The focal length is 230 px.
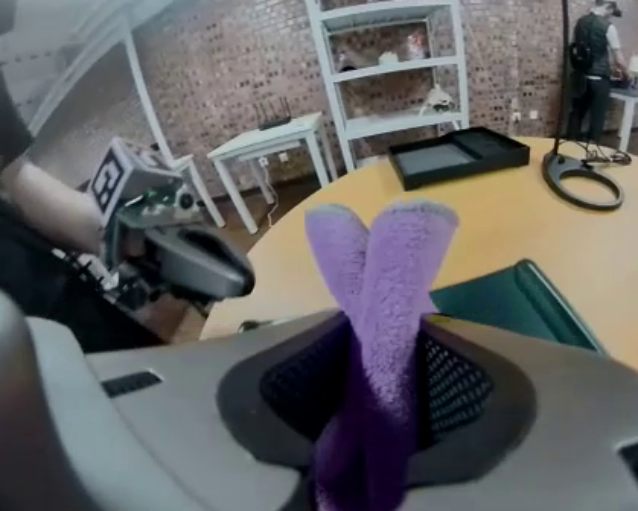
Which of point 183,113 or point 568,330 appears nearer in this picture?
point 568,330

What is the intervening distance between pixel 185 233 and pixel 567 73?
0.651 meters

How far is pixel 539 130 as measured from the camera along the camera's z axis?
1585mm

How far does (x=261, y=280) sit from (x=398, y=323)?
0.314m

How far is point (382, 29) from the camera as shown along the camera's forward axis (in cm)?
140.2

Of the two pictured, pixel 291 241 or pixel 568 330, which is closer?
pixel 568 330

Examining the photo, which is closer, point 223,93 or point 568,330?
point 568,330

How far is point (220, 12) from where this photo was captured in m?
1.550

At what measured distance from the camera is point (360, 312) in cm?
9.9

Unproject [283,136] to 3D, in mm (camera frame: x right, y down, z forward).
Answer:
(-273, -805, 1475)

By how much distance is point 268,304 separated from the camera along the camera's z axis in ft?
1.085

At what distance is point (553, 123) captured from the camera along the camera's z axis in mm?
1476

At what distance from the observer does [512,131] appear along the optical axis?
1.709m

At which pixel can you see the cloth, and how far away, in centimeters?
(385, 272), 9.2 centimeters

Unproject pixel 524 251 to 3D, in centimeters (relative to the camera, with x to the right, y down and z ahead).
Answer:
(26.1, 1.0, 22.7)

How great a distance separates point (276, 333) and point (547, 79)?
3224 millimetres

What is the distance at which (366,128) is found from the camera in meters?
1.556

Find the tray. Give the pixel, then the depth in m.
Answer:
(518,303), 0.131 m

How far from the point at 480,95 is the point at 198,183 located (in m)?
3.096
